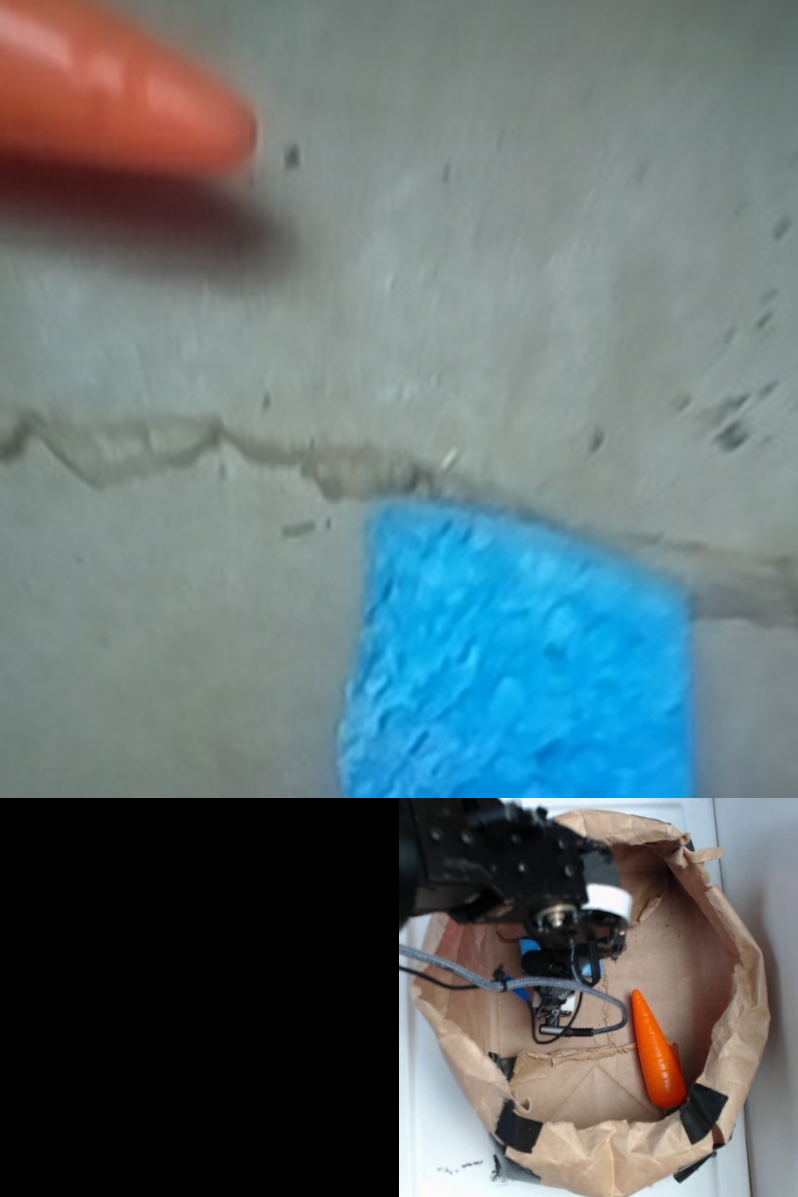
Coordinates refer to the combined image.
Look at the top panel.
Input: How far into the scene is pixel (723, 585), counting from the camera? Answer in cm. Roughly is fine.
Output: Roughly 10 cm.
Input: Pixel (44, 439) is how far from the camera? Answer in cm. Roughly is fine.
Output: Roughly 10 cm.
Input: Give the depth of pixel (455, 582) relative to the camera. Answer in cm. Roughly is fine.
Output: Roughly 9 cm.
Input: Report the depth value at pixel (101, 279). Answer in cm. Roughly is fine.
Output: Roughly 11 cm.
Input: what's the real distance pixel (723, 585) to pixel (21, 345)
Answer in cm. Roughly is fine.
Output: Roughly 7 cm.
Input: Find the depth of pixel (78, 171). Answer in cm. Roughly is fine.
Output: Roughly 11 cm.
